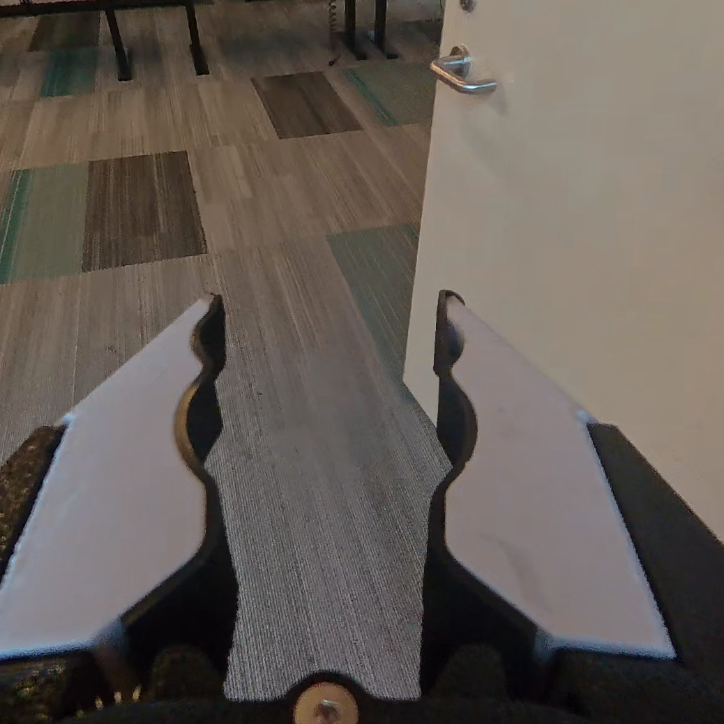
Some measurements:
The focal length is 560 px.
- How far off is the surface at (213, 21) from whoever took this picture, in feet? Reply in plain English.
- I'd estimate 14 ft.
- How far off is the surface at (137, 293) from whoever took this picture, in feet? Reply in plain English.
- I'd estimate 6 ft.
- How far off is the surface at (194, 179) from whoever took this picture, in feet? Reply in plain English.
- I'd estimate 8 ft.
- How far off is the surface at (155, 77) from whoever took this picture, in feet? Reply in plain English.
- I'd estimate 11 ft.
- Is it the surface at (584, 683) or the surface at (164, 406) that's closer to the camera? Reply in plain English.
- The surface at (584, 683).
